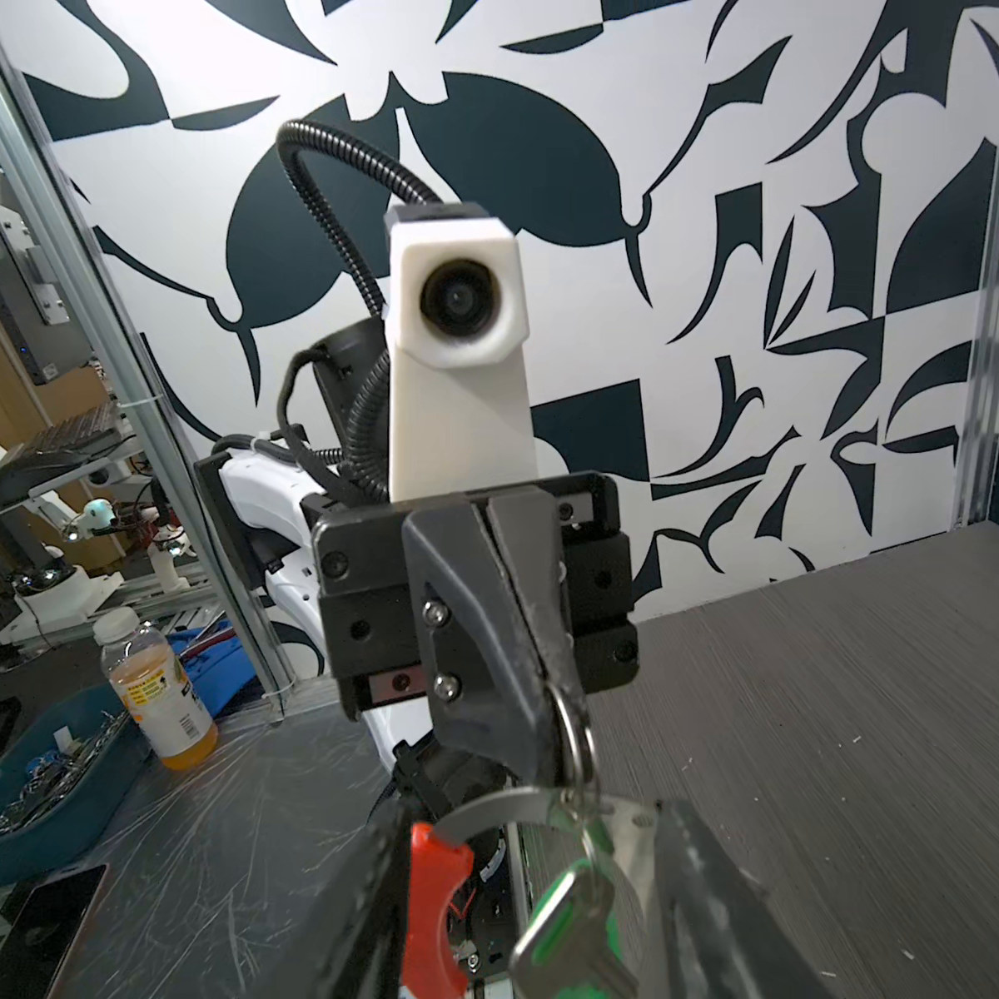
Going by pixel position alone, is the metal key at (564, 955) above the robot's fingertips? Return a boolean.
False
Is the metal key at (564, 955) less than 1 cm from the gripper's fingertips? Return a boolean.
False
